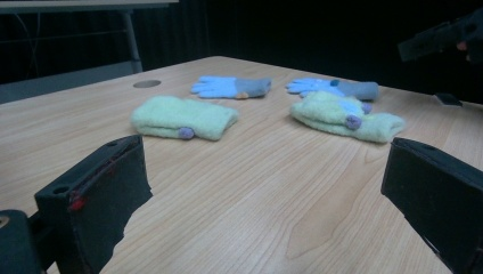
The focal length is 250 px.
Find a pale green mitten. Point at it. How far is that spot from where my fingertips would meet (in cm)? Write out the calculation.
Where the fingertips would meet: pixel (262, 153), depth: about 11.4 cm
Pale green mitten: pixel (170, 117), depth: about 27.6 cm
Ahead = object depth - fingertip depth = 27.6 - 11.4 = 16.2 cm
Right of the fingertips: about -8.9 cm
Down from the fingertips: about -3.0 cm
Distance = sqrt(ahead^2 + right^2 + down^2) = sqrt(16.2^2 + (-8.9)^2 + (-3.0)^2) = 18.7 cm
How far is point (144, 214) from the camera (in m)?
0.178
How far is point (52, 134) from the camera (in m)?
0.289
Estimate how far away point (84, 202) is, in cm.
6.1
